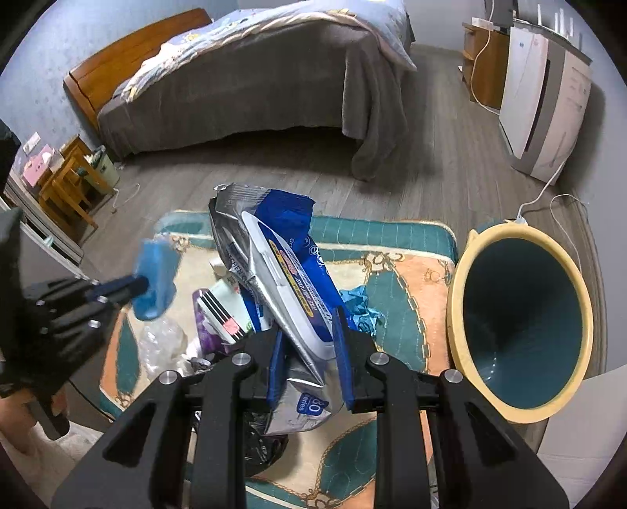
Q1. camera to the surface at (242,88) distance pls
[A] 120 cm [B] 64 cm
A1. [B] 64 cm

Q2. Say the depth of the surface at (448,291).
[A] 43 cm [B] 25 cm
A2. [B] 25 cm

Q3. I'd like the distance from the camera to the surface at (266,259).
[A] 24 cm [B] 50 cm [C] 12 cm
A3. [C] 12 cm

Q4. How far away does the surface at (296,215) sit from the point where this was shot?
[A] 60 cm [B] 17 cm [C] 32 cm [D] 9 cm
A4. [B] 17 cm

